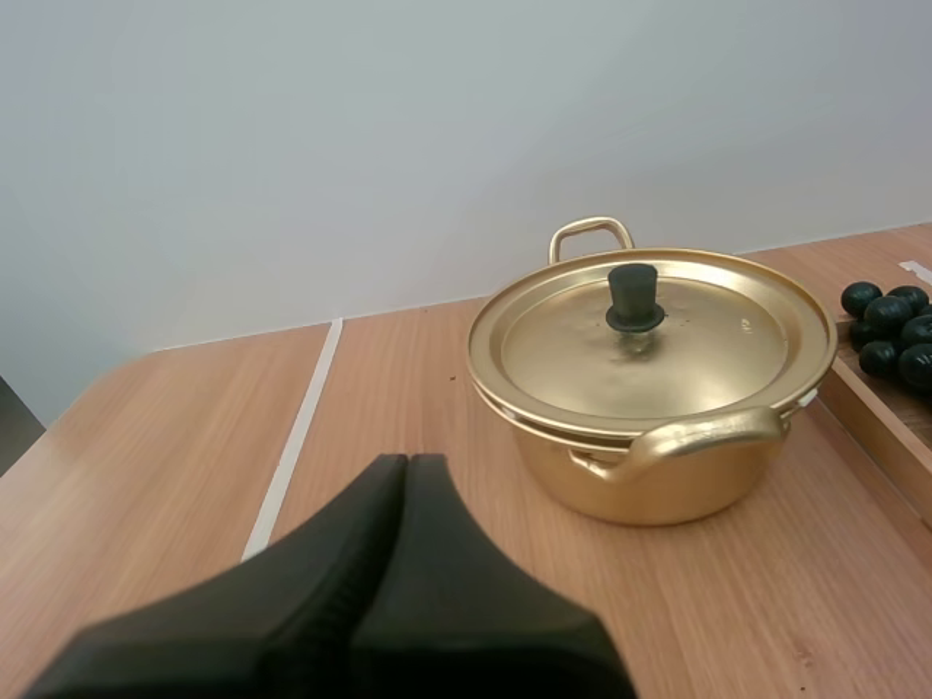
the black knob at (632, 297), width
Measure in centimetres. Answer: Approximately 2.1 cm
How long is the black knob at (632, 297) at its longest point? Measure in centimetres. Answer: Approximately 3.2 cm
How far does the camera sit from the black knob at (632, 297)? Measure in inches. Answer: Approximately 10.3 in
